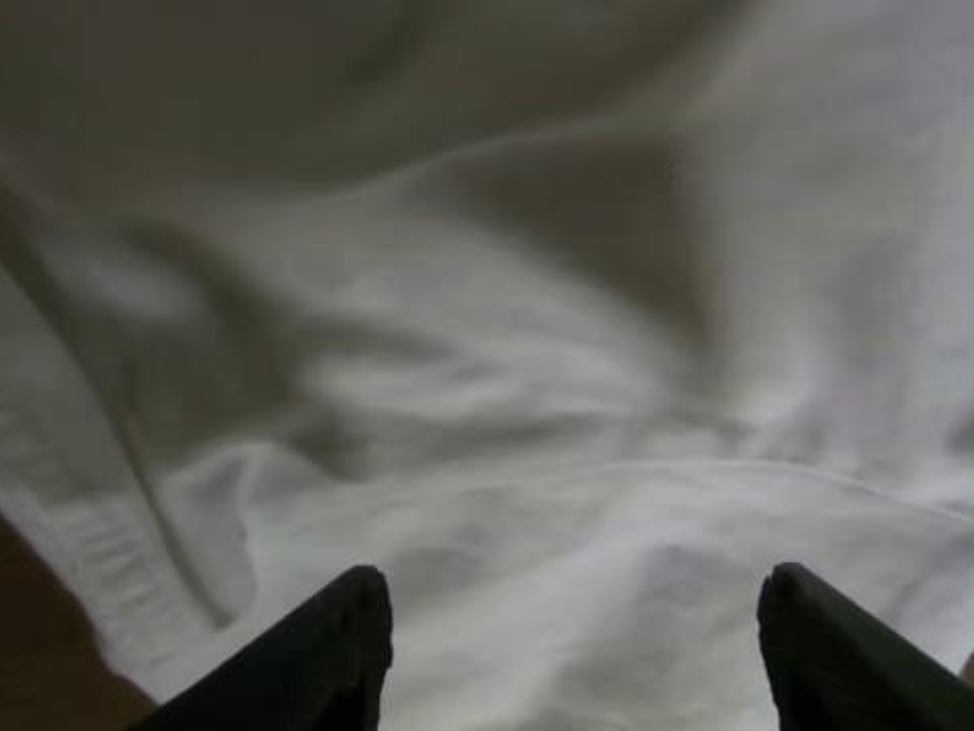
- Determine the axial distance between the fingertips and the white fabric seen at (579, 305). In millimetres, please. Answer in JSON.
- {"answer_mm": 19}
